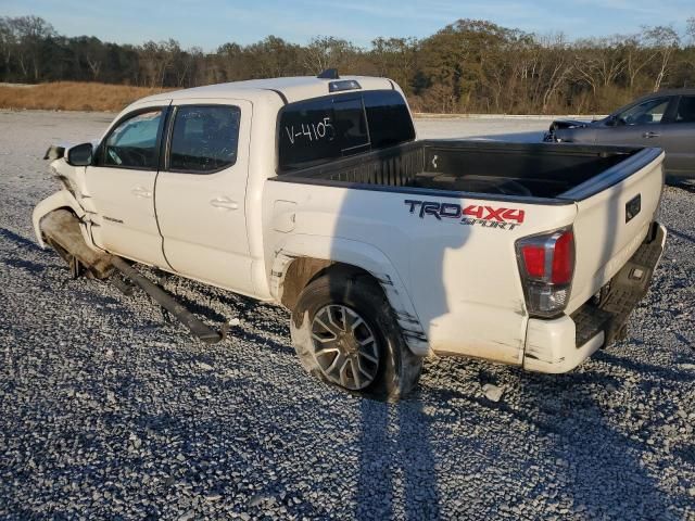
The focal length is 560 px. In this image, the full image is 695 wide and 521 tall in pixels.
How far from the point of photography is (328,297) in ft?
11.5

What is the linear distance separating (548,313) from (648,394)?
135 centimetres

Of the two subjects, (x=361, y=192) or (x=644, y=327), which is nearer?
(x=361, y=192)

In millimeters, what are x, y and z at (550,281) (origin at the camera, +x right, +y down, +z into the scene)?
(978, 102, 2682)

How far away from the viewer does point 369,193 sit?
3123 mm

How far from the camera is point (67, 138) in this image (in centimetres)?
1934

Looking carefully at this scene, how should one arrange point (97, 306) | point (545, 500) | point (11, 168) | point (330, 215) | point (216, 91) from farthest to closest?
point (11, 168)
point (97, 306)
point (216, 91)
point (330, 215)
point (545, 500)

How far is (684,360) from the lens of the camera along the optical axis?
395 centimetres

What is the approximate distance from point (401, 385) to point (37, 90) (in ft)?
155

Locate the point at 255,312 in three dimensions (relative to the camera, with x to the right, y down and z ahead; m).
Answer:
(-0.83, 0.46, 5.00)

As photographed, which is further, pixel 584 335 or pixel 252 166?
pixel 252 166

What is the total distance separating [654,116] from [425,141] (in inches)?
268

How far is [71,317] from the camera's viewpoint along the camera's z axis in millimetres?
4934

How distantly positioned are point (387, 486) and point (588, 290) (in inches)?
59.4

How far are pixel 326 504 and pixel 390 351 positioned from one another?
98 cm

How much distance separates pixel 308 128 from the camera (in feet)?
13.2

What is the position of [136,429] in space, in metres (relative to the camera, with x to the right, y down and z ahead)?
(-1.27, 1.01, 3.33)

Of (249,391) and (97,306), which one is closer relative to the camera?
(249,391)

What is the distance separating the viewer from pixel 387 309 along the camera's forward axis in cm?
330

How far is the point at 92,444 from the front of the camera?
320 centimetres

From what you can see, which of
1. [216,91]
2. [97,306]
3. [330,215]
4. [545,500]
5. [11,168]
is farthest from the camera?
[11,168]

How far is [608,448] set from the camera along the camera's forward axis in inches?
120

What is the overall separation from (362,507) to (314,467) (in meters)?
0.39
